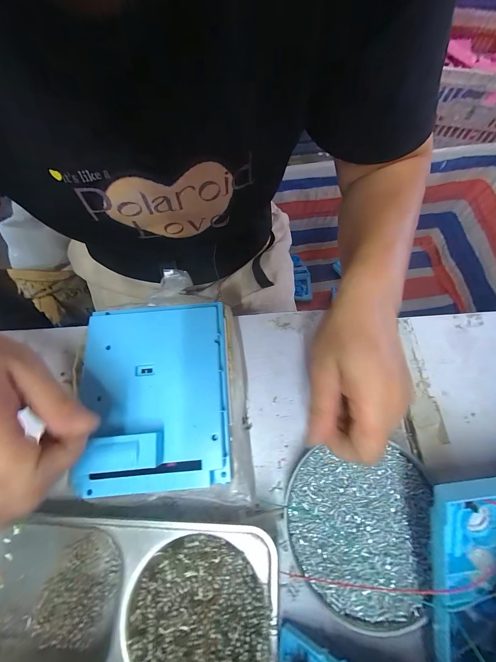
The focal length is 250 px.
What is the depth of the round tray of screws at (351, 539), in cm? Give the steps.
Edges: (389, 443), (389, 635)
Physical size ≈ 16.7 cm
Size in the image = 635 − 443 = 192 px
Distance = focal length × physical size / size in the image = 250 × 16.7 / 192 = 21.7 cm
